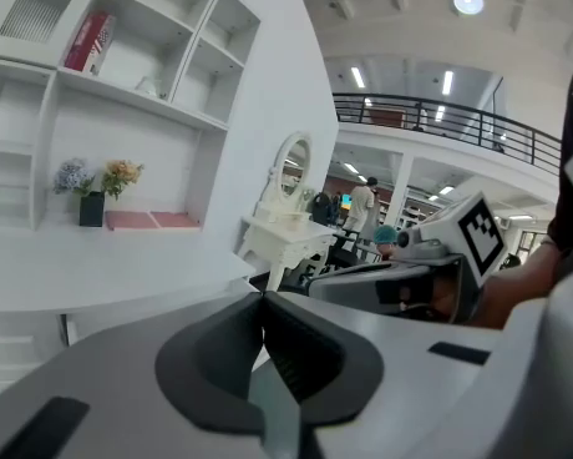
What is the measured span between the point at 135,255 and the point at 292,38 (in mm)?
1809

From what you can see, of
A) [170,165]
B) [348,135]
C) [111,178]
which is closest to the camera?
[111,178]

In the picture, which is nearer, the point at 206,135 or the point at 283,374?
the point at 283,374

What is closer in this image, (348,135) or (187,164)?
(187,164)

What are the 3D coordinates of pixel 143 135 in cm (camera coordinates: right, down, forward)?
(-64.7, -42.0, 63.9)

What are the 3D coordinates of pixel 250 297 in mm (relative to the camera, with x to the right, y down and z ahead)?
(-19, 39, 103)

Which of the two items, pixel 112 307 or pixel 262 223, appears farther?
pixel 262 223

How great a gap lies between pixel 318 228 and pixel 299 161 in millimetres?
692

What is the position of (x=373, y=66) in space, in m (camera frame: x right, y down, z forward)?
(2.356, -3.996, 3.563)

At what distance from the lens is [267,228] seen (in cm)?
132.7

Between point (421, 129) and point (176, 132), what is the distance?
4481 millimetres

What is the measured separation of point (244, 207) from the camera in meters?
1.40

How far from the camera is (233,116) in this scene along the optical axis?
744mm

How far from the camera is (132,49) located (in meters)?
0.41

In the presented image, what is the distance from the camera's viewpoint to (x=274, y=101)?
120.9cm

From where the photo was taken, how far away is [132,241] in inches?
21.29

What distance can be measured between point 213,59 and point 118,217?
84.5cm

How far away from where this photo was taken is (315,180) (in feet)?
7.28

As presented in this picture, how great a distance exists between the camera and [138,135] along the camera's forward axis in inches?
24.43

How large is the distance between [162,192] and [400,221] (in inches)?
158.25

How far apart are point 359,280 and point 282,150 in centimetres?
150.0

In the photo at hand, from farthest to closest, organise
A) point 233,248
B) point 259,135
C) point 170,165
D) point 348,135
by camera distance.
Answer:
point 348,135 → point 233,248 → point 259,135 → point 170,165

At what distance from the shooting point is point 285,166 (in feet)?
5.46
